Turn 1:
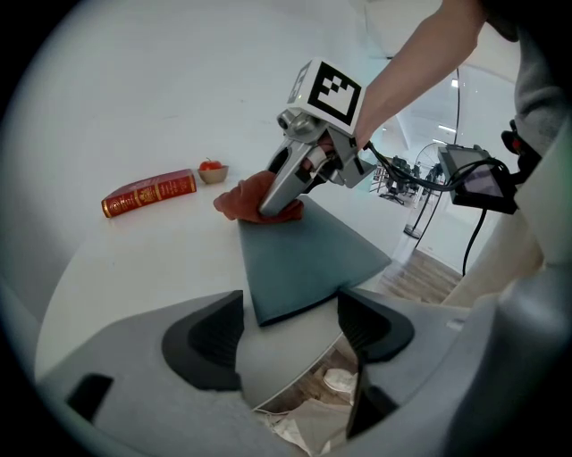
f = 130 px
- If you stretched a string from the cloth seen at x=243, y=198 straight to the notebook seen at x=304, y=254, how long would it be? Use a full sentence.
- The cloth seen at x=243, y=198 and the notebook seen at x=304, y=254 sit about 10.1 centimeters from each other.
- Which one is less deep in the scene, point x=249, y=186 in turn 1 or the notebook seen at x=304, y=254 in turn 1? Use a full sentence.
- When point x=249, y=186 in turn 1 and the notebook seen at x=304, y=254 in turn 1 are compared by distance to the camera, the closer is the notebook seen at x=304, y=254 in turn 1.
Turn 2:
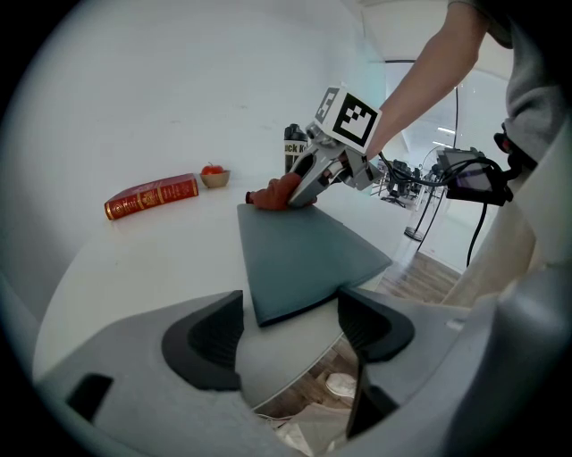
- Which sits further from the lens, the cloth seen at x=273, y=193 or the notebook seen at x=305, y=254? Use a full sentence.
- Out of the notebook seen at x=305, y=254 and the cloth seen at x=273, y=193, the one further from the camera is the cloth.
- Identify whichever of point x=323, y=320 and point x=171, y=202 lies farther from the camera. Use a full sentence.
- In this photo, of point x=323, y=320 and point x=171, y=202, the more distant one is point x=171, y=202.
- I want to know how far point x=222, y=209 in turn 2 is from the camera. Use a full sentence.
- The z-distance from the camera to point x=222, y=209 in turn 2 is 27.5 centimeters.
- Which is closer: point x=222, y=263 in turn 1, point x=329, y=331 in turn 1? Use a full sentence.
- Checking point x=222, y=263 in turn 1 against point x=329, y=331 in turn 1, the one with less depth is point x=329, y=331 in turn 1.
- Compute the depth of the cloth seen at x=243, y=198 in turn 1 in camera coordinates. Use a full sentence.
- From where the picture was taken, the cloth seen at x=243, y=198 in turn 1 is about 16.3 centimeters away.
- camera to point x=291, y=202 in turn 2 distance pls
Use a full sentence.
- Measured from the camera, point x=291, y=202 in turn 2 is 22.2 centimeters away.
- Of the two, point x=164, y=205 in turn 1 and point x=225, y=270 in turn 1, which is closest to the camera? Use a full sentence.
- Looking at point x=164, y=205 in turn 1 and point x=225, y=270 in turn 1, the camera sits closer to point x=225, y=270 in turn 1.
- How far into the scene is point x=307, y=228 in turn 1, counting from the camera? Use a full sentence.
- Seen from the camera, point x=307, y=228 in turn 1 lies at a depth of 15.8 centimeters.
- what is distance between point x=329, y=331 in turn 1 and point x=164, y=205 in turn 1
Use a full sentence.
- The actual distance between point x=329, y=331 in turn 1 and point x=164, y=205 in turn 1 is close to 40.1 centimeters.
